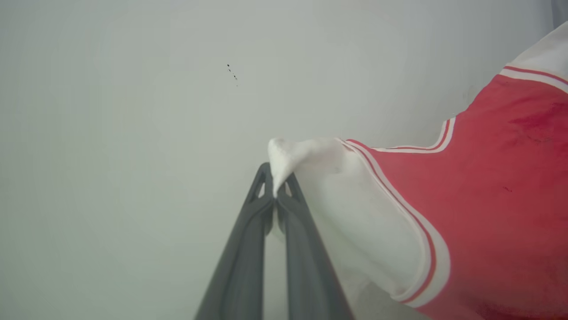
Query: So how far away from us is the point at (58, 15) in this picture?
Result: 30.4 centimetres
